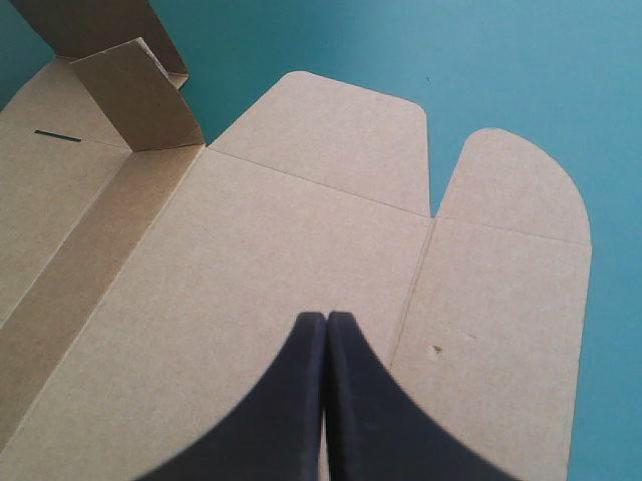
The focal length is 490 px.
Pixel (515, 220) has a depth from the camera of 33.8 centimetres.
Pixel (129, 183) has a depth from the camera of 40.7 centimetres.
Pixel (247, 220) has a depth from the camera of 38.0 centimetres.
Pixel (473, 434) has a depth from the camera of 26.8 centimetres.
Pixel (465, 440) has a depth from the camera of 26.7 centimetres.
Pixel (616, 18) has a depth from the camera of 43.3 centimetres.
